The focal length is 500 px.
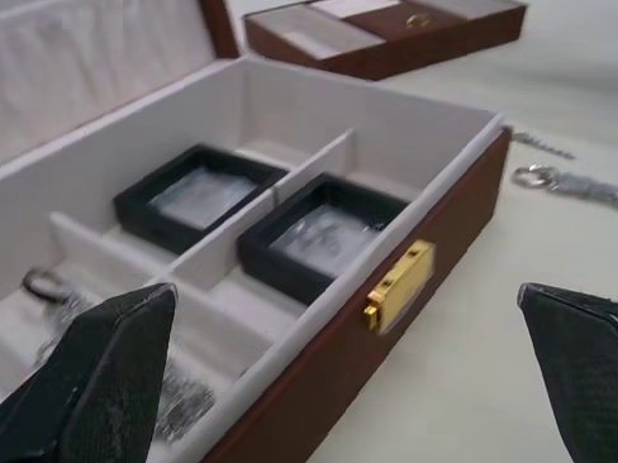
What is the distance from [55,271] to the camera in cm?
23.7

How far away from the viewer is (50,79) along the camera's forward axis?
0.823 feet

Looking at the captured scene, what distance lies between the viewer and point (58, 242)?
242 mm

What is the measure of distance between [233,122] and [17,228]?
14.7cm

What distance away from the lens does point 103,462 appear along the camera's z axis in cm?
6.6

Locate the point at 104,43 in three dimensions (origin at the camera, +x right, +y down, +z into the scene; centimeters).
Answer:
(-11.0, -10.1, 27.0)

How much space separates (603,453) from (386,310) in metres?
0.09

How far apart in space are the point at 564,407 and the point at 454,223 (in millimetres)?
132

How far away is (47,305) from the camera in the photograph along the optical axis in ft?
0.73

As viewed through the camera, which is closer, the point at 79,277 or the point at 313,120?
the point at 79,277

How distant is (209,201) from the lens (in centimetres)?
27.8

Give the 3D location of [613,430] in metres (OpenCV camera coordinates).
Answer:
(0.045, 0.029, 0.071)

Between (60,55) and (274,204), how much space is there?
0.13m

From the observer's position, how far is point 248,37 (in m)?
0.49

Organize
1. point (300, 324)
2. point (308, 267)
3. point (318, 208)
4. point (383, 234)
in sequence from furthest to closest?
point (318, 208) > point (308, 267) > point (383, 234) > point (300, 324)

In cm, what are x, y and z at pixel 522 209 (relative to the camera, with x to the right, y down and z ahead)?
(11.3, -1.2, 26.6)

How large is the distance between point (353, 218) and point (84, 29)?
0.561 feet

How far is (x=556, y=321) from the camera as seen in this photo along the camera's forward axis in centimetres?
8.6

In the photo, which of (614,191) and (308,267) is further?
(614,191)

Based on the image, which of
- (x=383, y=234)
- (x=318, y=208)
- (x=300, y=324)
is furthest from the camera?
(x=318, y=208)

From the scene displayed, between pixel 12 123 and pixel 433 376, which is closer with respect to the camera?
pixel 433 376

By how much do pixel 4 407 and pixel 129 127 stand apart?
8.87 inches

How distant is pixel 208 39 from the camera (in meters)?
0.32
